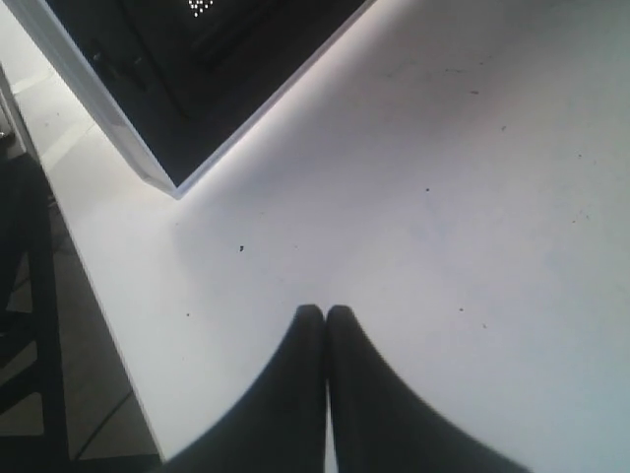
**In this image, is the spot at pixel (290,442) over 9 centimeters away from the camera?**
No.

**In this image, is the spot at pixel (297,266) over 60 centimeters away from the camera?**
No.

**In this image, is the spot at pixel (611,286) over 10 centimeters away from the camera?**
Yes.

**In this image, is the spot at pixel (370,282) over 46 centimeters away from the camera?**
No.

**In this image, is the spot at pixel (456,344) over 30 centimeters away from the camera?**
No.

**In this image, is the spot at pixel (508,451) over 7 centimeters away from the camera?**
Yes.

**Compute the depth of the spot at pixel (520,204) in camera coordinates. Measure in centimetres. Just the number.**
24.4

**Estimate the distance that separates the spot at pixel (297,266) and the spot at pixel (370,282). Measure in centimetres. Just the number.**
3.9

